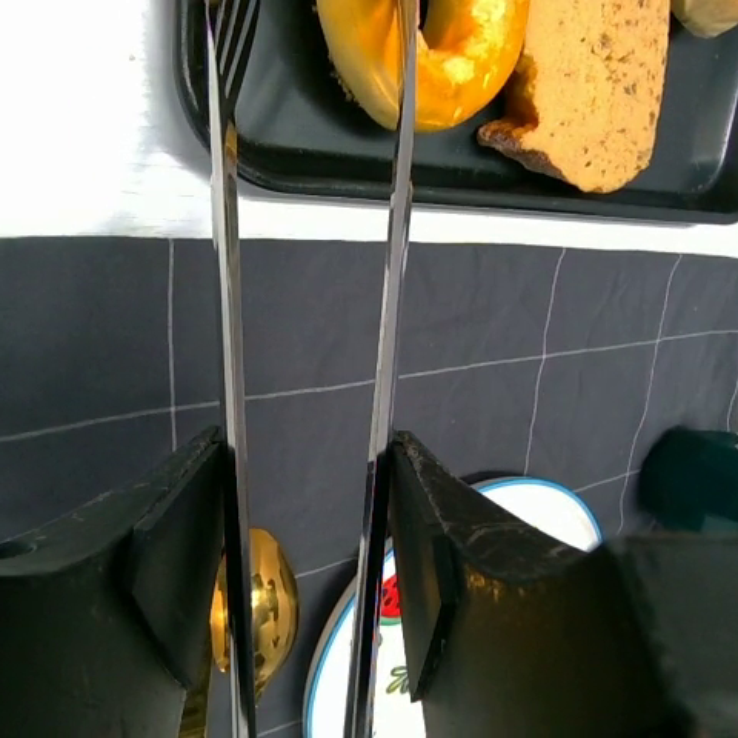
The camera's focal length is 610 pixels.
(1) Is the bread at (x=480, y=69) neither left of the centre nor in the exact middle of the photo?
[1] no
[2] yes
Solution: [2] yes
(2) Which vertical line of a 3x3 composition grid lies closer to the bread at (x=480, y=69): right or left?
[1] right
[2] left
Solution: [1] right
